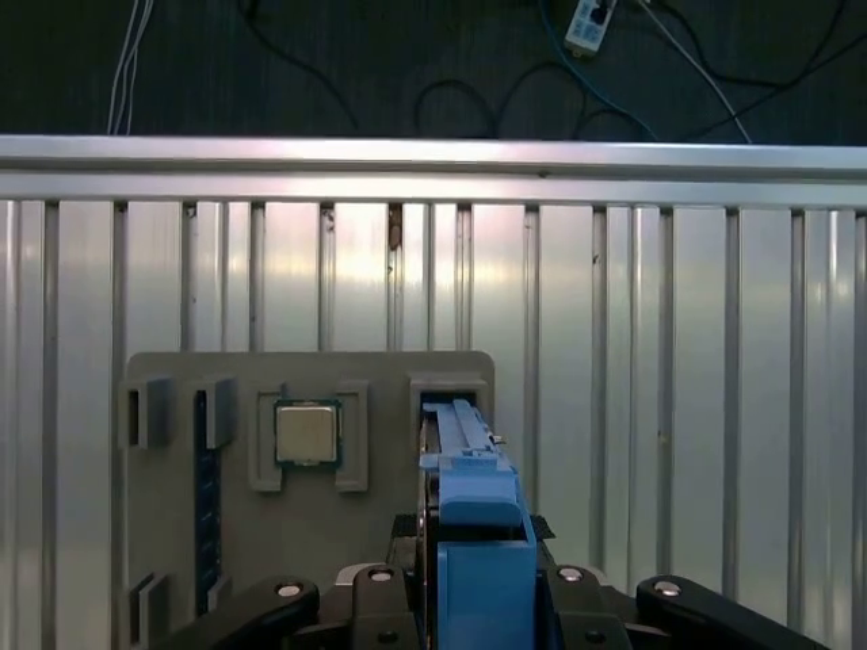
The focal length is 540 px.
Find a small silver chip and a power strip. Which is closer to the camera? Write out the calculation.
Small silver chip: pixel (305, 425), depth ≈ 29.0 cm
Power strip: pixel (585, 30), depth ≈ 114.7 cm
Comparison: 29.0 < 114.7
Closer: small silver chip
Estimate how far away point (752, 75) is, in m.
1.171
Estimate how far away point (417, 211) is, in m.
0.314
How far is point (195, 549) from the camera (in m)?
0.276
